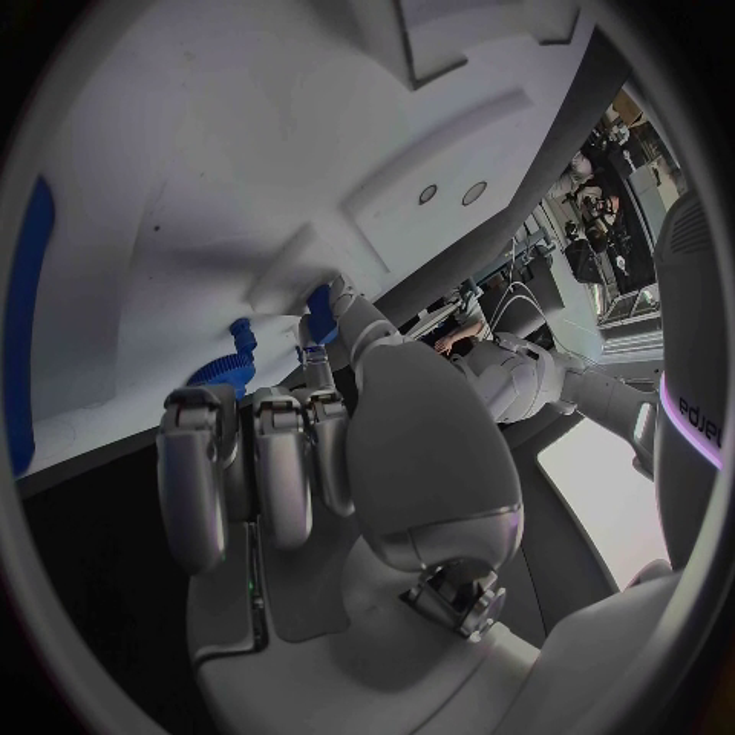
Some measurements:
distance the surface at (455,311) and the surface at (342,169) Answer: 60.9 inches
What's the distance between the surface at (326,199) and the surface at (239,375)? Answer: 4.9 inches
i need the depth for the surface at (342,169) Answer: 2.7 inches
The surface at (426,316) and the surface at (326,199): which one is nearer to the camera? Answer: the surface at (326,199)
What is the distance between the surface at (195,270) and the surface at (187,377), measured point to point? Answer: 3.6 inches
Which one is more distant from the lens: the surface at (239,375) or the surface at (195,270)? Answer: the surface at (239,375)
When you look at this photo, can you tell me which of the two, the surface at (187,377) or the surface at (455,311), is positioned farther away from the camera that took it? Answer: the surface at (455,311)
